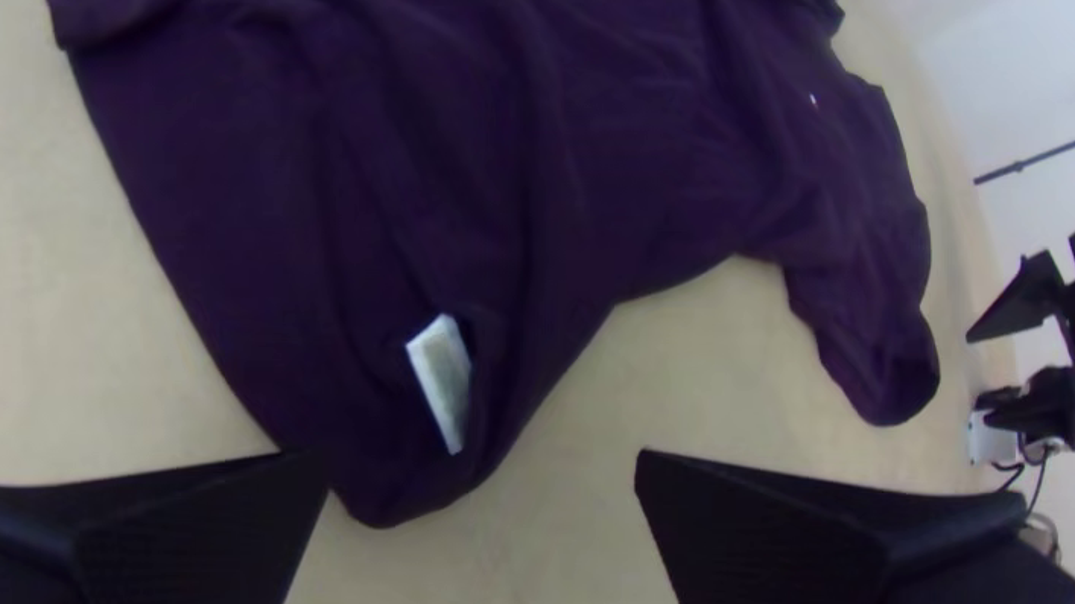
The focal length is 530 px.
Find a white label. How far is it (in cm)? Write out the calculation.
Position in the image: (441, 379)
Endpoints: (427, 326), (466, 430)
Span in pixels = √((466 - 427)² + (430 - 326)²) = 111 px
Real span ≈ 3.7 cm
Depth = focal length × real span / span in pixels = 530 × 3.7 / 111 = 17.7 cm
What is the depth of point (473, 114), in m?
0.188
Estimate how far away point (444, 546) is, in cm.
17.3
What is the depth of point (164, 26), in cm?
15.6
